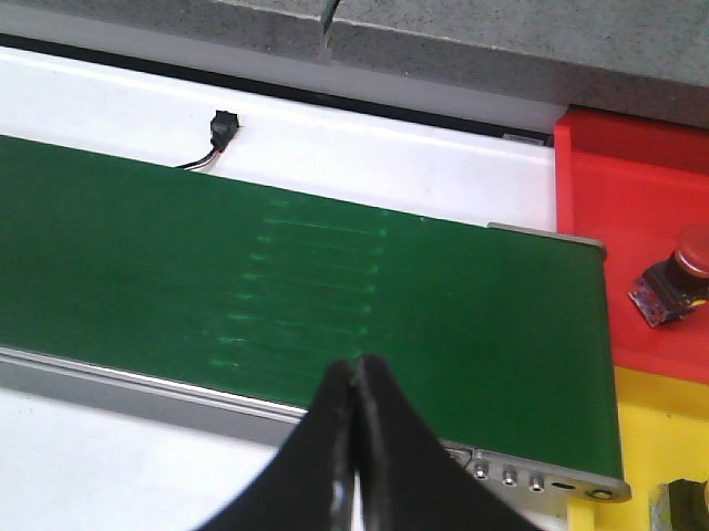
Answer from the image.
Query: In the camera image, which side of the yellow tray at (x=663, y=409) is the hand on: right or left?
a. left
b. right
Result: a.
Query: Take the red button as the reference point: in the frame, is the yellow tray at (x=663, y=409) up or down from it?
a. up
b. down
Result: b.
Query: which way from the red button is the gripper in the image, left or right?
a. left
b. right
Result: a.
